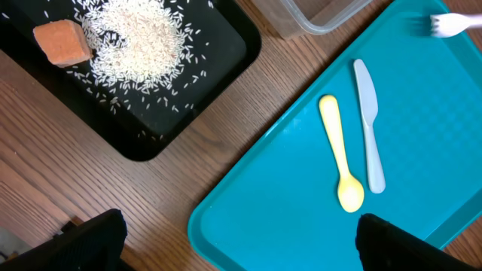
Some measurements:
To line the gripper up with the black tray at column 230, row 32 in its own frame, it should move 1 cm left and 6 cm up.
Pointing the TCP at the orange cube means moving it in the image up.
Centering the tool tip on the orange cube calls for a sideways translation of 18 cm left.
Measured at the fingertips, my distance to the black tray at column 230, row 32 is 23 cm.
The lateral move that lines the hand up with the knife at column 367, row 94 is 15 cm right.
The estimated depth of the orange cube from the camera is 23 cm.
